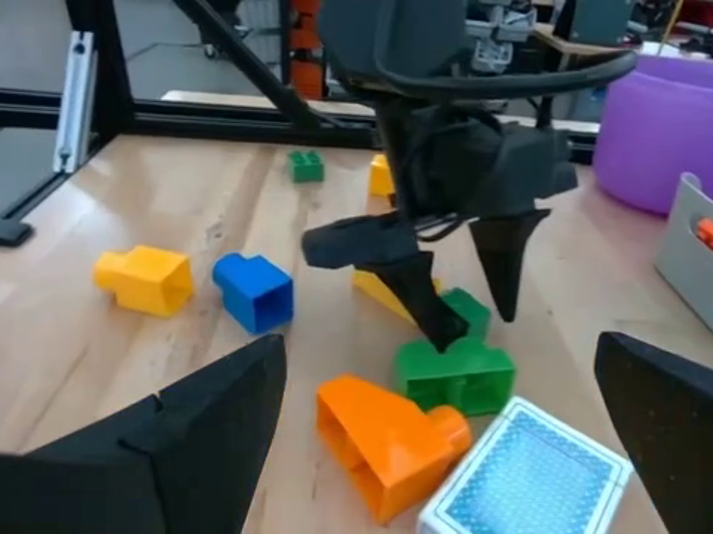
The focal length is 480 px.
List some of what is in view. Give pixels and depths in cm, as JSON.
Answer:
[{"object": "orange brick", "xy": [391, 424], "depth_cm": 22.3}]

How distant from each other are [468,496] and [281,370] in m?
0.147

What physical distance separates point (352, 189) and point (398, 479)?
1.121 feet

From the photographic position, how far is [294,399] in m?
0.272

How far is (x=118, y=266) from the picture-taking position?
1.042 ft

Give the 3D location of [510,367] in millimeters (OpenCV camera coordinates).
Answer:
(84, 55, 256)

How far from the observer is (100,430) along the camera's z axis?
0.065 metres

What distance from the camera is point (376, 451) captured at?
0.692 feet

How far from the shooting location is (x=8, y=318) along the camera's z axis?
316 mm

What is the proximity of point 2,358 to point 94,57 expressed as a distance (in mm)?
362

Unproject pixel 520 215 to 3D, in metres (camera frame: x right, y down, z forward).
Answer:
(0.102, -0.032, 0.290)

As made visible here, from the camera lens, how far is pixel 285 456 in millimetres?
242

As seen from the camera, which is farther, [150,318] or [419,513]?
[150,318]

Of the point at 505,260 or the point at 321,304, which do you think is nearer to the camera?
the point at 505,260

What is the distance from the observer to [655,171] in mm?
458

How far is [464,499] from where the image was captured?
0.207 metres

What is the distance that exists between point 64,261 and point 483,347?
30.8cm

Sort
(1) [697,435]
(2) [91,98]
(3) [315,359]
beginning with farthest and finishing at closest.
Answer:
(2) [91,98] → (3) [315,359] → (1) [697,435]
